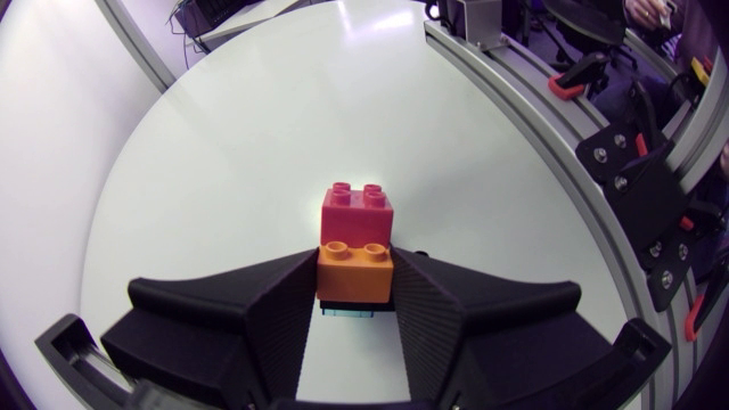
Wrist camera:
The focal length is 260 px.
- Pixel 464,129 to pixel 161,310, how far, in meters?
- About 0.26 meters
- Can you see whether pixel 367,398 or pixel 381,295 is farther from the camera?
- Pixel 367,398
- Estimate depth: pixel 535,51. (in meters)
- About 1.23 meters
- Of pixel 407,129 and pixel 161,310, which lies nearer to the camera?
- Pixel 161,310
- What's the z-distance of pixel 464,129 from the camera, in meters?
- About 0.24 meters
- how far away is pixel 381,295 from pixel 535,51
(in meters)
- About 1.91 meters
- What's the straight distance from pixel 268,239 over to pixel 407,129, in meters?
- About 0.18 meters
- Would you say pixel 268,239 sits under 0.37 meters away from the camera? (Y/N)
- Y
